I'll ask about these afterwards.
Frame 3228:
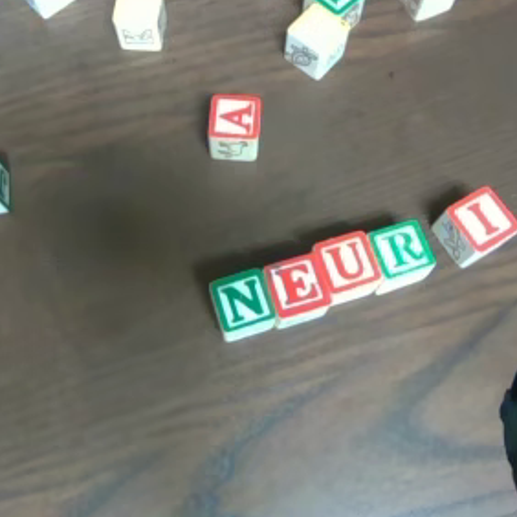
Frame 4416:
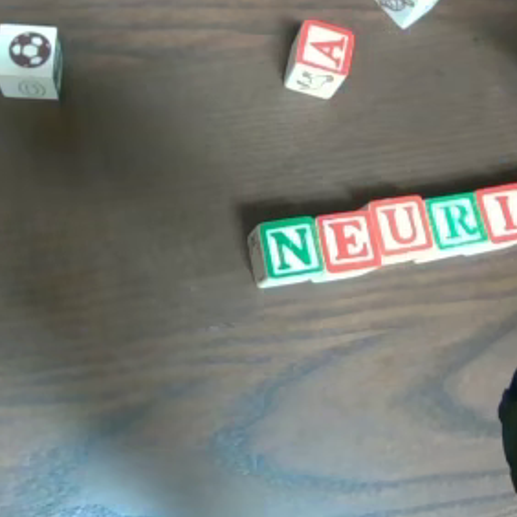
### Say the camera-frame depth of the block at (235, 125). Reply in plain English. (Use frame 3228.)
About 35.6 centimetres.

